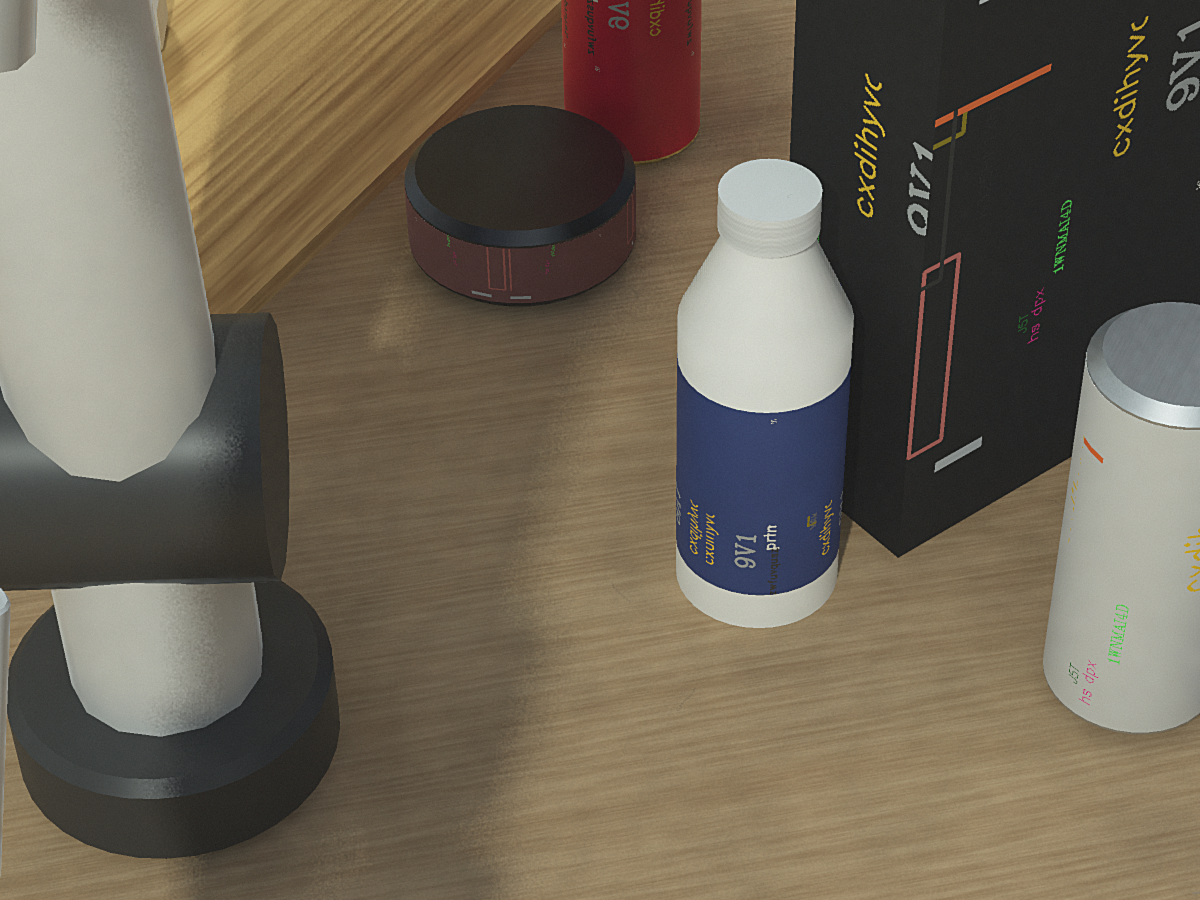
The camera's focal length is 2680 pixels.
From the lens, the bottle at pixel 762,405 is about 31.2 inches away.
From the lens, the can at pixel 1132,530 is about 30.0 inches away.
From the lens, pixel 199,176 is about 40.4 inches away.
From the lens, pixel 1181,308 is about 30.0 inches away.
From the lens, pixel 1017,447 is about 35.0 inches away.
